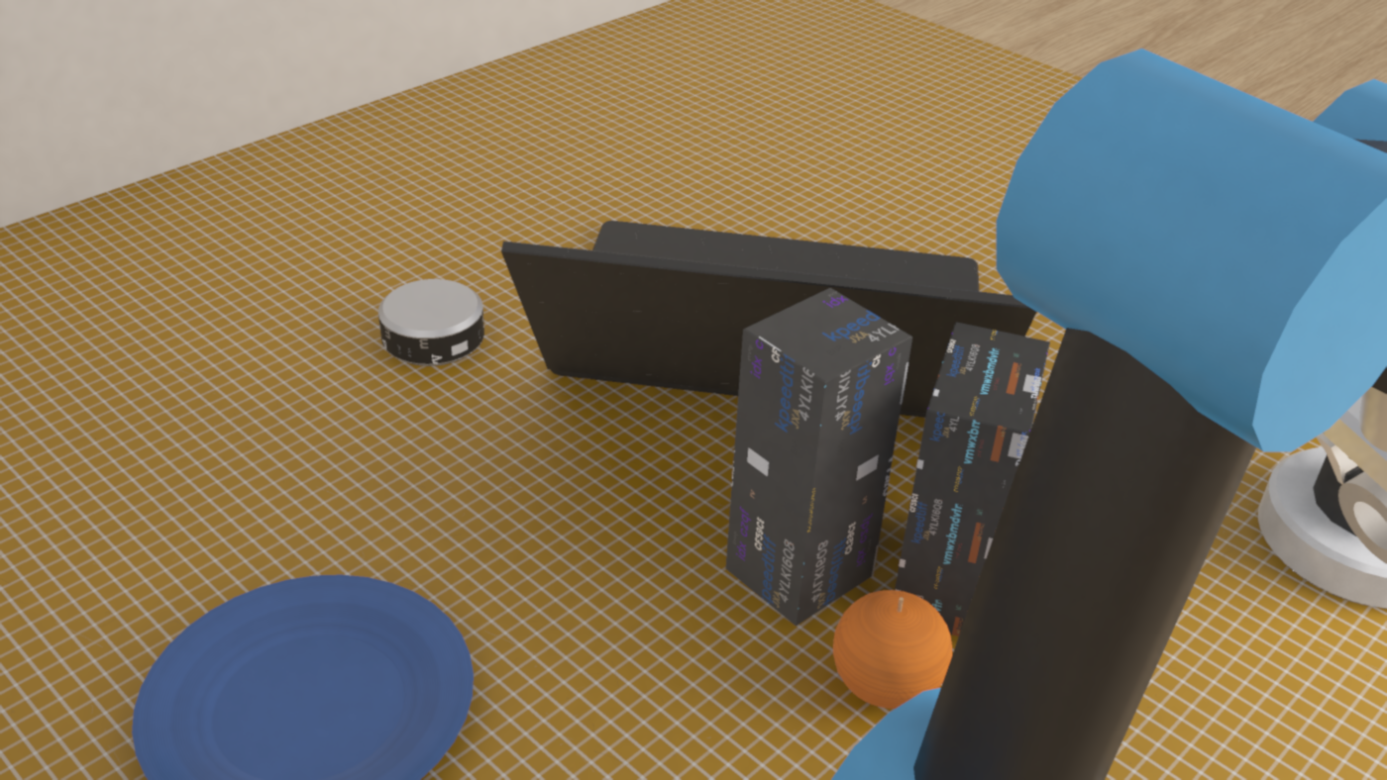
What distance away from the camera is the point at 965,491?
2.717ft

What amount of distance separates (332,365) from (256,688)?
13.45 inches

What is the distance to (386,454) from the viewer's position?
1024mm

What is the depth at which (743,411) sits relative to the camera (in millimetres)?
852

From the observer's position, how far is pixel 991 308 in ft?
2.894

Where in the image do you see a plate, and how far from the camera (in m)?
[306,687], 0.839 m

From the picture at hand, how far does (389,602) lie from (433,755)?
0.131 meters

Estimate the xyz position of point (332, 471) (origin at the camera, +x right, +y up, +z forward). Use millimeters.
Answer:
(-266, -60, 1007)

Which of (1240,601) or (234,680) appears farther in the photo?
(1240,601)

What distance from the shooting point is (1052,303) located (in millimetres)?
490

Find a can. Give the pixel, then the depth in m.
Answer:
[431, 322], 1.104 m

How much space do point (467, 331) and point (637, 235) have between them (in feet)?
0.756

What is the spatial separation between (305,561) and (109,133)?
0.590 meters

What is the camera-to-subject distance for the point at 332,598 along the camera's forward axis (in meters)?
0.888

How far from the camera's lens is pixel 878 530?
0.912 metres

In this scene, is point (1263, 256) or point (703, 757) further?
point (703, 757)

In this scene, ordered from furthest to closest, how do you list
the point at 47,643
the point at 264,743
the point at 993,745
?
the point at 47,643, the point at 264,743, the point at 993,745

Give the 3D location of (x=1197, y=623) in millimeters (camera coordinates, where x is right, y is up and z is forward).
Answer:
(338, -157, 917)

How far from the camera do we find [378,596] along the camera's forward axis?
0.888 metres
